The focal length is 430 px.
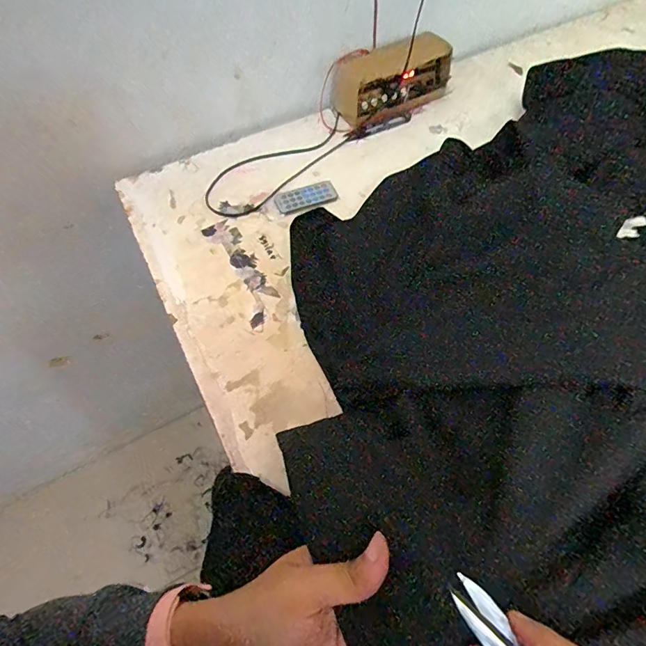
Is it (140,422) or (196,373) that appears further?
(140,422)

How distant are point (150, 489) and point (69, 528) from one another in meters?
0.207

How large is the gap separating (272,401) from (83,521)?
0.978 meters

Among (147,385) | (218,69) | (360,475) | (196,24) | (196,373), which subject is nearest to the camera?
(360,475)

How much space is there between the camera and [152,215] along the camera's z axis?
1.999 ft

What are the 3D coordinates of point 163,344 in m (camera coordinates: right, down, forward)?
(-0.389, 0.054, 1.061)

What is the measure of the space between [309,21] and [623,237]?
517 millimetres

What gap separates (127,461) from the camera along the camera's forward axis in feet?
3.812

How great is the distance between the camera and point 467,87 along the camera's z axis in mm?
724

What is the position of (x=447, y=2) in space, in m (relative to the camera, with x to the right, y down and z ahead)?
(0.199, -0.511, 0.690)

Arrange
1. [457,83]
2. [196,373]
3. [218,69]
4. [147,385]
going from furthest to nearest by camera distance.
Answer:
[147,385]
[457,83]
[218,69]
[196,373]

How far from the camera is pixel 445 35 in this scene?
72.7cm

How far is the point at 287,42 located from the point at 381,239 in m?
0.369

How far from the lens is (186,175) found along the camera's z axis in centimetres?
65.2

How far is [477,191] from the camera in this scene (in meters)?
0.497

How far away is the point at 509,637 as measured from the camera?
210 mm

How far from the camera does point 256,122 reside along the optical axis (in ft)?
2.394

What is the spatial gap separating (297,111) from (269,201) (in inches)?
9.26

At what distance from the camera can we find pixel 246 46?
0.612 metres

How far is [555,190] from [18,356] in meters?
0.965

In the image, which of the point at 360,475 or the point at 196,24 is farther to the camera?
the point at 196,24

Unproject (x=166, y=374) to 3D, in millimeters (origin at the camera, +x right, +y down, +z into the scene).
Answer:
(-403, 132, 1119)

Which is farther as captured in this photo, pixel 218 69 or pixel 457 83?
pixel 457 83
